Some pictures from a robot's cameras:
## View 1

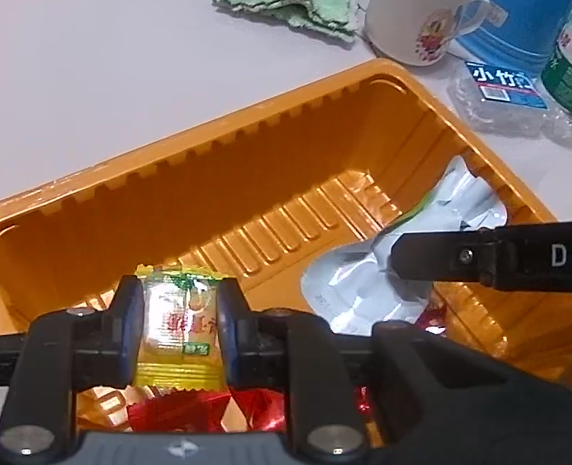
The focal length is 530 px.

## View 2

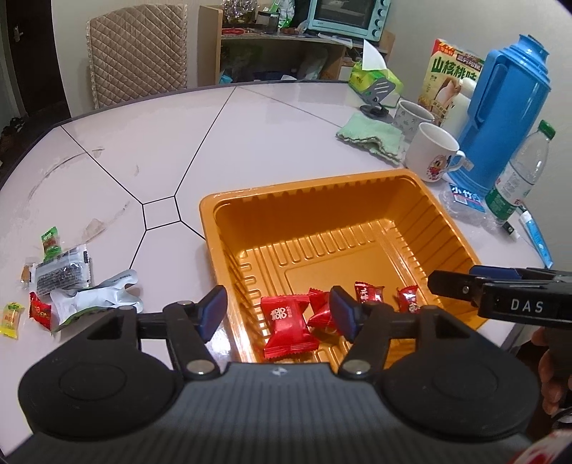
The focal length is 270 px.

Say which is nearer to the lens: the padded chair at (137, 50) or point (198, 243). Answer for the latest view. point (198, 243)
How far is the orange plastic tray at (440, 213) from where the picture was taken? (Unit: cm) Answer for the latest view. 28.2 centimetres
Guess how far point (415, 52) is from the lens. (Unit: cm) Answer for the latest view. 96.0 centimetres
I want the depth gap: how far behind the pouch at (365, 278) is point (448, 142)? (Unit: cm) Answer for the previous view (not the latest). 8.5 centimetres
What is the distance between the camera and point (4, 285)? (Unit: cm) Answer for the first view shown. 19.0 centimetres
